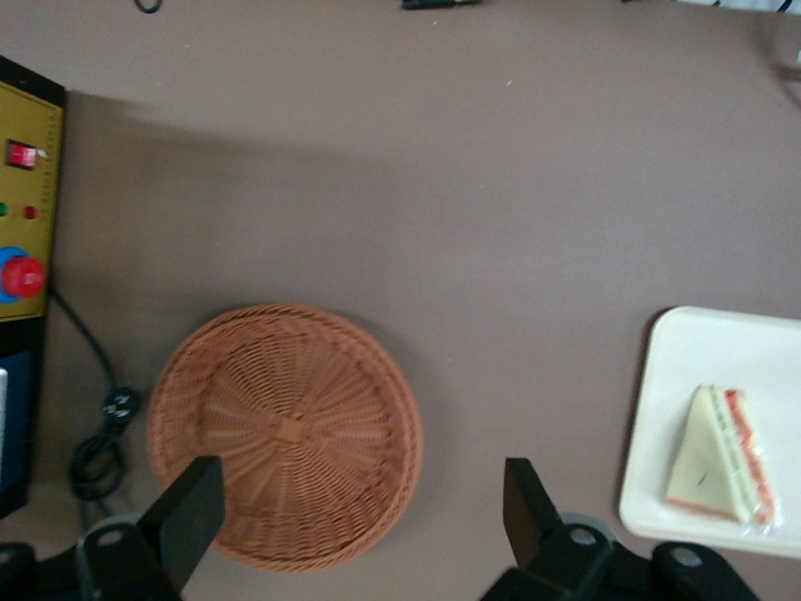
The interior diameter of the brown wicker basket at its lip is 27 centimeters.
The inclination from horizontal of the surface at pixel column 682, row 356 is 1 degree.
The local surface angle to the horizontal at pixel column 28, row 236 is 86 degrees.
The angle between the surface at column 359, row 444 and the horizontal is 3 degrees.
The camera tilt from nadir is 5 degrees.
